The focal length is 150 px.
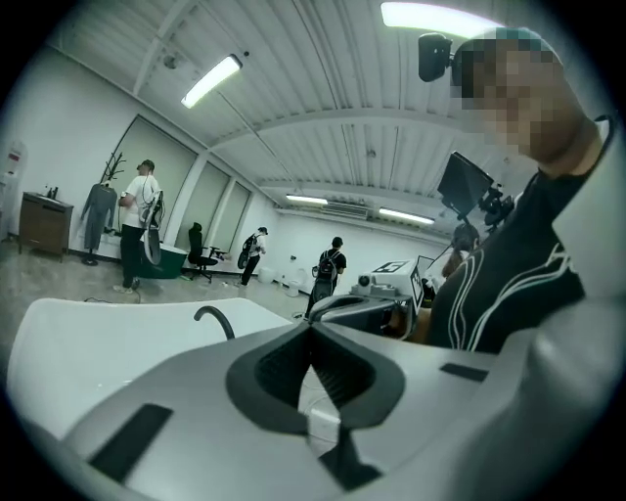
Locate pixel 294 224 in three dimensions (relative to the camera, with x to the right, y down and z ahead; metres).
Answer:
(-0.504, -0.848, 4.662)

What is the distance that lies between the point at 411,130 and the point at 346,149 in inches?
36.36

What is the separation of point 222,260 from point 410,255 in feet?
16.118

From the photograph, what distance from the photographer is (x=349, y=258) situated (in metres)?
4.023

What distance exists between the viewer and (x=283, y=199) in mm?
4376

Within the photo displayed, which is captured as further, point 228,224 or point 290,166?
point 228,224

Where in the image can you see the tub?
[88, 337]

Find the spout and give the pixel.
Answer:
(217,320)

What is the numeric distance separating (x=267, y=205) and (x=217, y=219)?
171.4 centimetres

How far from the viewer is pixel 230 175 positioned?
10.048 ft

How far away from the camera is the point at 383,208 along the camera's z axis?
2.683 m

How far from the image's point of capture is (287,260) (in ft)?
15.012

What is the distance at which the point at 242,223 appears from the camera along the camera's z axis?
12.282 ft

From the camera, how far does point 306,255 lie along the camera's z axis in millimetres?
4414

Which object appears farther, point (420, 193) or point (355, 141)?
point (420, 193)

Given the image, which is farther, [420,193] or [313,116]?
[420,193]

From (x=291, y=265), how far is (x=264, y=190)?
2.364 meters

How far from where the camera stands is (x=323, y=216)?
161.98 inches

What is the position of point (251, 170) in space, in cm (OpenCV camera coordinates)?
(-143.8, -197.0, 321.7)
